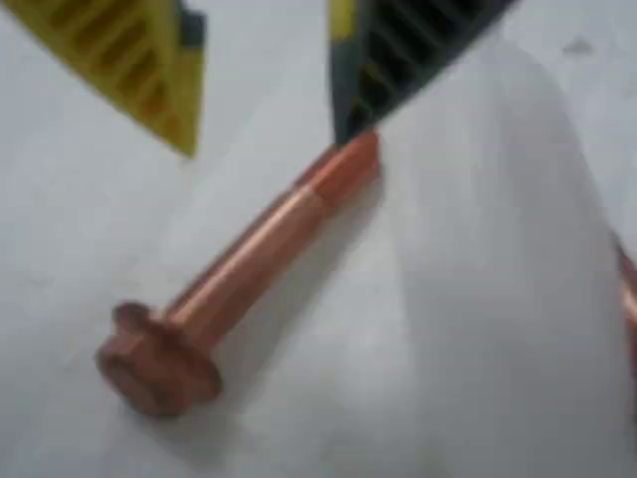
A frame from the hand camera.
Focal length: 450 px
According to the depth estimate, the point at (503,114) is fourteen centimetres from the camera.
